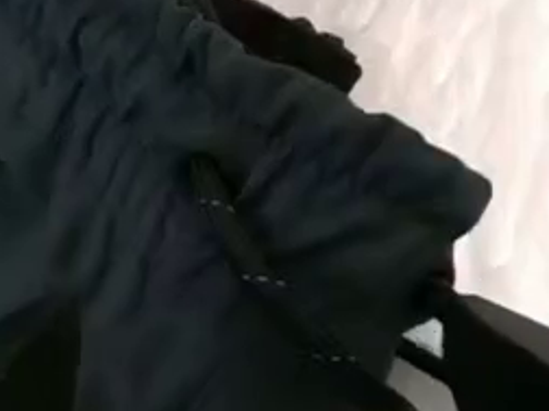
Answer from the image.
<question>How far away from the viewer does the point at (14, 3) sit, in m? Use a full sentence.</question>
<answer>Along the camera's viewing axis, the point at (14, 3) is 0.186 m out.</answer>
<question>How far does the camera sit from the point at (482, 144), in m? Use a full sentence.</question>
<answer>The range from the camera to the point at (482, 144) is 0.203 m.</answer>
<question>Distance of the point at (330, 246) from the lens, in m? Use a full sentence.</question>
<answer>The distance from the camera to the point at (330, 246) is 0.149 m.</answer>
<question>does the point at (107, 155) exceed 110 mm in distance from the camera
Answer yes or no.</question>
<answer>Yes.</answer>
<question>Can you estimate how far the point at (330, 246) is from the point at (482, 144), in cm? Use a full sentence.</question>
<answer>The segment joining the point at (482, 144) and the point at (330, 246) has a length of 7.6 cm.</answer>
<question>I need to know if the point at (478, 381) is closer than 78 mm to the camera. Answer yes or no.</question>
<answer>No.</answer>
